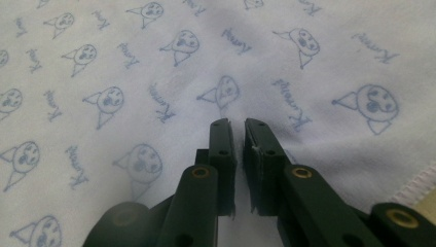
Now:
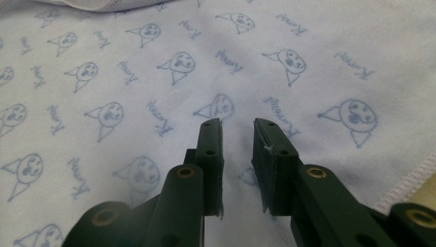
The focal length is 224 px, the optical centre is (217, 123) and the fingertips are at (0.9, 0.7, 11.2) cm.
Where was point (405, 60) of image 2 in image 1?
[434, 41]
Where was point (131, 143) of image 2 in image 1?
[131, 130]
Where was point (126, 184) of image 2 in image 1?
[126, 174]
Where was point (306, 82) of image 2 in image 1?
[320, 66]
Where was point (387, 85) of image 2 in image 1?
[412, 70]
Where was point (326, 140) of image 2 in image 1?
[340, 130]
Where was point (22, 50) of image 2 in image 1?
[17, 33]
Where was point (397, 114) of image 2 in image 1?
[422, 102]
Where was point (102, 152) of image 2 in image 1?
[101, 140]
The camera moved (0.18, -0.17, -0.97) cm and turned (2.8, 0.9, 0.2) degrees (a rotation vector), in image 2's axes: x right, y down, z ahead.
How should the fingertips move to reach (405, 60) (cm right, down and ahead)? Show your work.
Match in image 1: (434, 41)
Lens distortion: small
Without the rotation = (434, 41) rotated by (-2.8, -0.9, -0.2) degrees = (424, 54)
Shift in x = 424 - 405 = 19 px
Pixels from centre = 424 - 217 = 207 px
Depth = (focal length × move right - pixels from centre × move ahead) / shift = (224 × 0.18 - 207 × (-0.97)) / 19 = (40.32 - (-200.79)) / 19 = 241.11 / 19 = 12.7 cm
Right of the camera = (x - centre x) × depth / focal length = (405 - 217) × 12.7 / 224 = 10.7 cm
Down from the camera = (y - centre y) × depth / focal length = (60 - 123) × 12.7 / 224 = -3.6 cm
Offset = (right, down, depth) - fingertips = (10.7, -3.6, 12.7) - (0.9, 0.7, 11.2) = (9.8, -4.3, 1.5) cm
Between the fingers? no
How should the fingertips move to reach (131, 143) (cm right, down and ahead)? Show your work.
Match in image 1: (131, 130)
Lens distortion: small
Without the rotation = (131, 130) rotated by (-2.8, -0.9, -0.2) degrees = (127, 141)
Shift in x = 127 - 131 = -4 px, too small to triangulate
Depth ≈ 13.4 cm
Right of the camera = (x - centre x) × depth / focal length = (131 - 217) × 13.4 / 224 = -5.1 cm
Down from the camera = (y - centre y) × depth / focal length = (143 - 123) × 13.4 / 224 = 1.2 cm
Offset = (right, down, depth) - fingertips = (-5.1, 1.2, 13.4) - (0.9, 0.7, 11.2) = (-6.0, 0.5, 2.2) cm
Between the fingers? no
